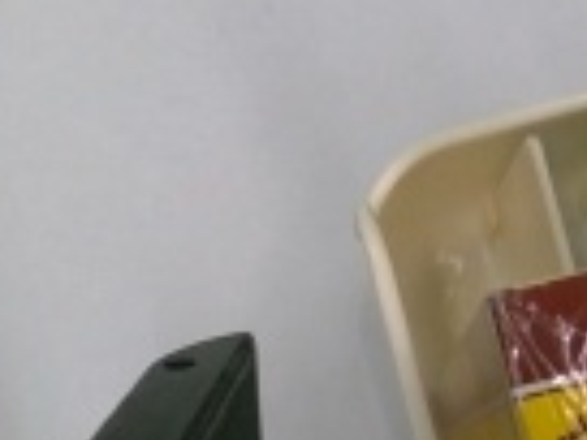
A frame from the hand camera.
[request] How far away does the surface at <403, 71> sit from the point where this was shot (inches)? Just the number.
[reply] 9.5
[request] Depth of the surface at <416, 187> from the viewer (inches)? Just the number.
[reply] 7.3
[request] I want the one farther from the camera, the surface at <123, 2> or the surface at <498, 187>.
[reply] surface at <123, 2>
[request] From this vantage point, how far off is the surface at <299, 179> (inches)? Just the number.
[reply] 9.3
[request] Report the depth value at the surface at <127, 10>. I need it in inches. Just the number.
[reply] 9.8
